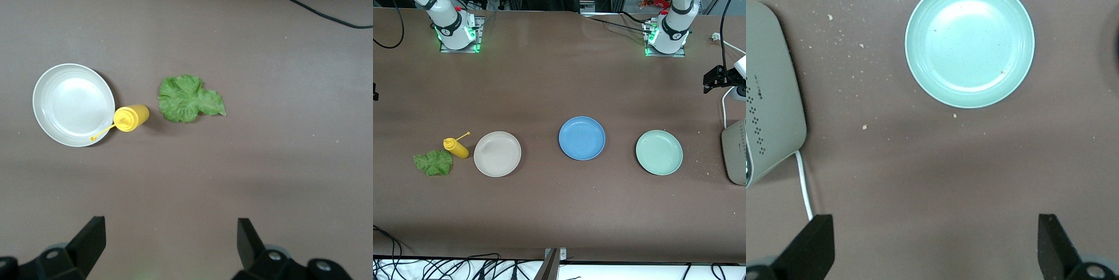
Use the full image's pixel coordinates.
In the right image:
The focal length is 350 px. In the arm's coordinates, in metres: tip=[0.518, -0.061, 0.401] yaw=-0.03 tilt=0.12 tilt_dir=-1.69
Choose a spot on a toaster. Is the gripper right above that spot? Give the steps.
Toaster: pixel (751, 88)
Spot straight below the gripper: (955, 78)
Gap right in the image ≈ -0.248 m
Gap up in the image ≈ 0.015 m (measured parallel to the ground, though from here the point appears below the landing spot)
Image right, in the arm's axes = (cos(yaw), sin(yaw)) = (cos(-0.03), sin(-0.03)) = (1.000, -0.030)
Image up, in the arm's axes = (-sin(yaw), cos(yaw)) = (0.030, 1.000)
Move = gap right × image right + gap up × image up = -0.248 × (1.000, -0.030) + 0.015 × (0.030, 1.000) = (-0.248, 0.022) m
Target = tip + move = (0.518, -0.061) + (-0.248, 0.022) = (0.270, -0.039) m
Distance to move = √((-0.248)² + 0.022²) = 0.249 m
Lined up (within 0.02 m)? 0.249 ≥ 0.02, so no
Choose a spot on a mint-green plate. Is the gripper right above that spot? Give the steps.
Mint-green plate: pixel (970, 43)
Spot straight below the gripper: (955, 78)
Gap right in the image ≈ 0.023 m
Gap up in the image ≈ 0.055 m
Image right, in the arm's axes = (cos(yaw), sin(yaw)) = (cos(-0.03), sin(-0.03)) = (1.000, -0.030)
Image up, in the arm's axes = (-sin(yaw), cos(yaw)) = (0.030, 1.000)
Move = gap right × image right + gap up × image up = 0.023 × (1.000, -0.030) + 0.055 × (0.030, 1.000) = (0.025, 0.054) m
Target = tip + move = (0.518, -0.061) + (0.025, 0.054) = (0.543, -0.007) m
Distance to move = √(0.025² + 0.054²) = 0.060 m
Lined up (within 0.02 m)? 0.060 ≥ 0.02, so no
